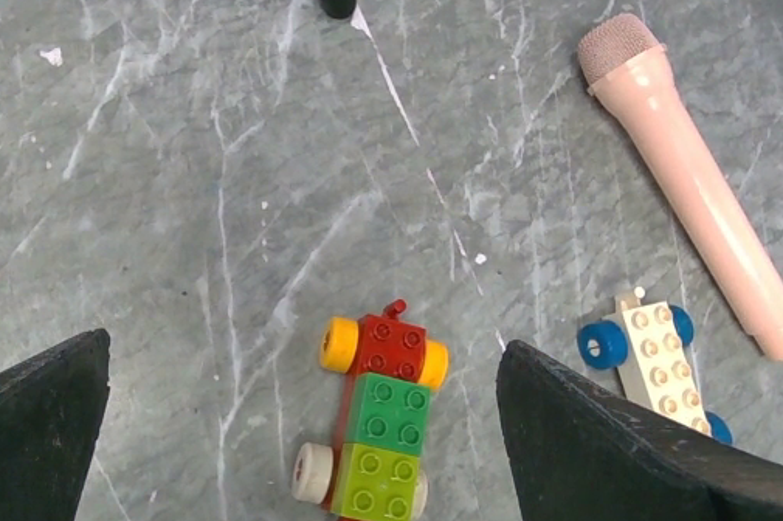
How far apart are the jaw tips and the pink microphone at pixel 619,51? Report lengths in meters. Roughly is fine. Close to 0.35 m.
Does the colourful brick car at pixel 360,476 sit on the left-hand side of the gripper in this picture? No.
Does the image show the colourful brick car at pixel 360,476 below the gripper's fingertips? Yes.
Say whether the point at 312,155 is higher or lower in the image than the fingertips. The point at 312,155 is higher in the image.
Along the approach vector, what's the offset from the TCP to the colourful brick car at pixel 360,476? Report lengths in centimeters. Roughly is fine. Roughly 3 cm ahead of the tips.
